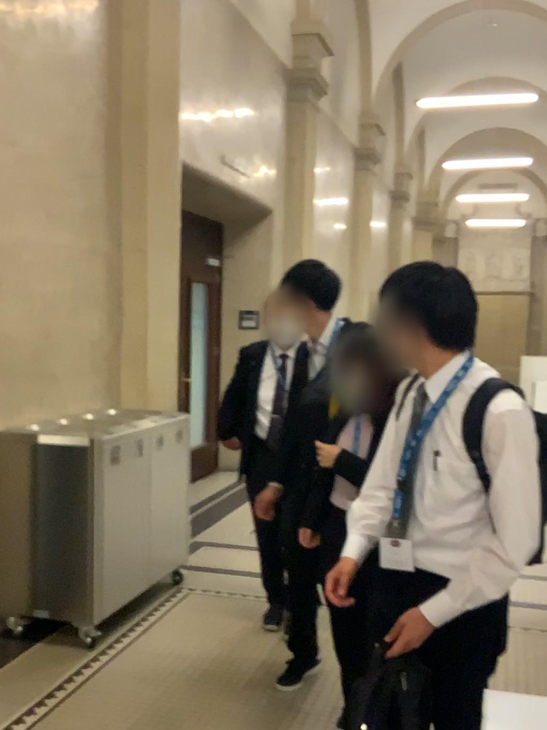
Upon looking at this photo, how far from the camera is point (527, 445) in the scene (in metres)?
2.00

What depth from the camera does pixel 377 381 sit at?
261 centimetres

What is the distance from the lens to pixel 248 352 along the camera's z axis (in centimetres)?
441

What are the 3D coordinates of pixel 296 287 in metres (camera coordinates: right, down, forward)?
(0.09, -0.30, 3.41)

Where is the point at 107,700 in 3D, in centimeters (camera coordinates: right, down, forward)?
(-67, 136, 345)

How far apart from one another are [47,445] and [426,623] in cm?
247

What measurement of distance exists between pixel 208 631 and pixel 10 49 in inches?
119

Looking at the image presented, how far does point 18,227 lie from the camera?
439cm

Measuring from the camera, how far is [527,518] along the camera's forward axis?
199 cm

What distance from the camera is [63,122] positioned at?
4827 millimetres

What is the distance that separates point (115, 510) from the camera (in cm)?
422

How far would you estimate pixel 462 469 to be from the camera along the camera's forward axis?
2076 mm

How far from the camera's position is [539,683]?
12.4 ft

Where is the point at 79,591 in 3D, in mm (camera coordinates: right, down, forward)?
(-911, 1058, 4011)

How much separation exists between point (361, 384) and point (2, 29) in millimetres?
2710

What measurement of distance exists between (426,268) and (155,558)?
3229 millimetres
